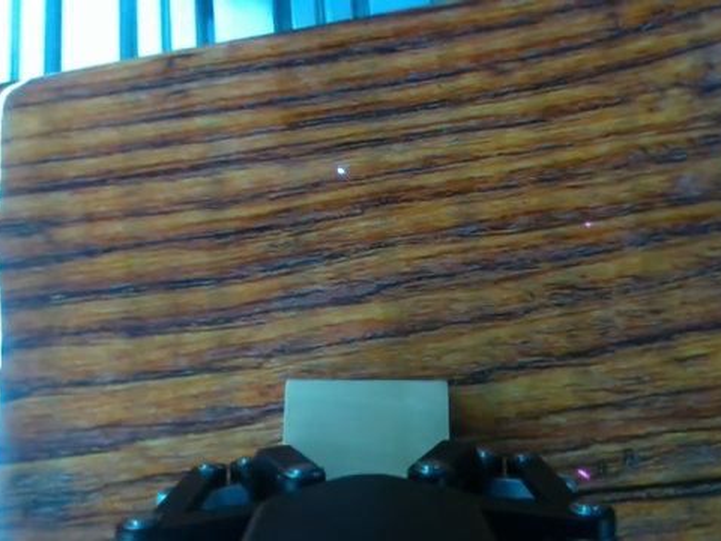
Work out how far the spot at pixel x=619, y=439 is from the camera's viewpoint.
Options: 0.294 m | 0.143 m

0.294 m

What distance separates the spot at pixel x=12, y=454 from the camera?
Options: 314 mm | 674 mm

314 mm

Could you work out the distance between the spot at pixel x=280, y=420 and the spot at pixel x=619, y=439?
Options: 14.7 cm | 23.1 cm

14.7 cm

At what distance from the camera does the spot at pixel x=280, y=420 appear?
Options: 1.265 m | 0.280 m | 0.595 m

0.280 m

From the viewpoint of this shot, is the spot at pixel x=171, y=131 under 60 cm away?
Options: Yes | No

Yes

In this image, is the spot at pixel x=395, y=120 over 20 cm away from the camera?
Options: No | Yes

Yes

